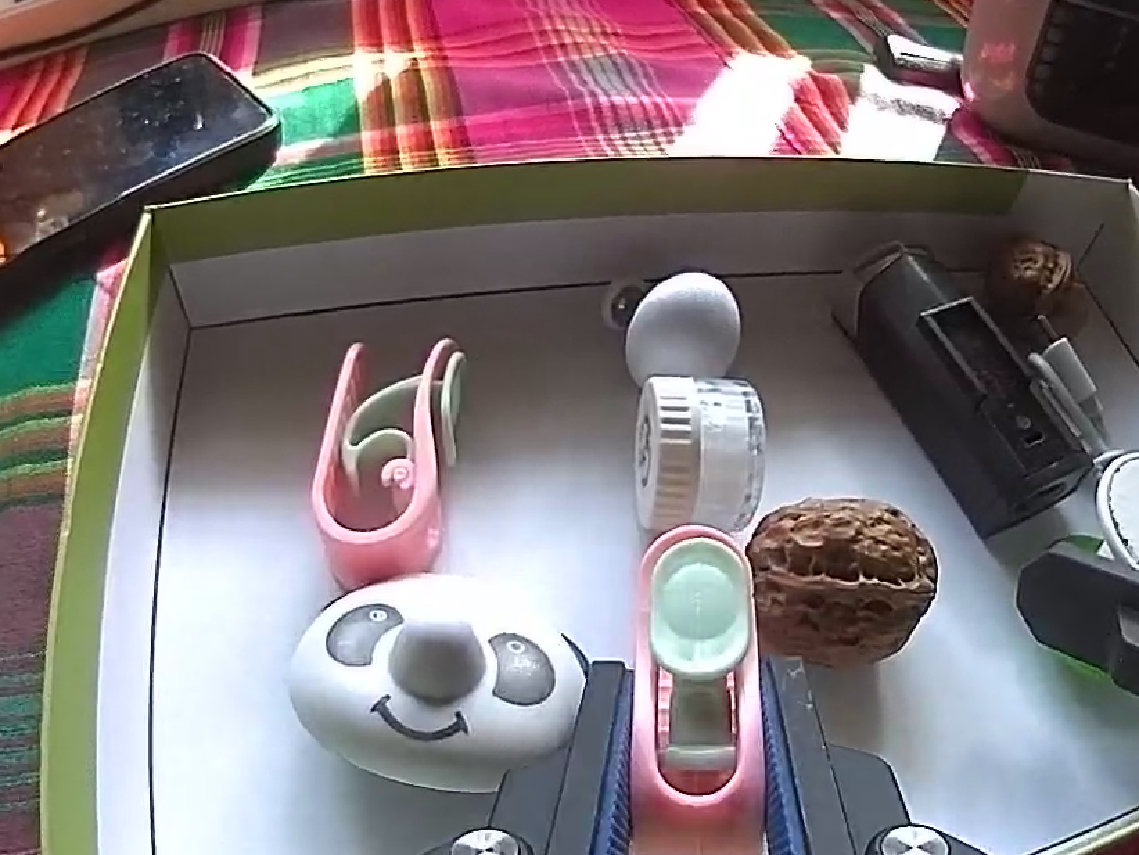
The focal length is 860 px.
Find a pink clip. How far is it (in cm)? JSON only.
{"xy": [694, 798], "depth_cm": 10.2}
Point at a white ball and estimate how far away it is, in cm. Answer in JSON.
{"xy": [687, 318], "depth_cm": 15.9}
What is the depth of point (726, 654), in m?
0.11
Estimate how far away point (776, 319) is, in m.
0.19
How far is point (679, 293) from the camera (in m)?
0.16
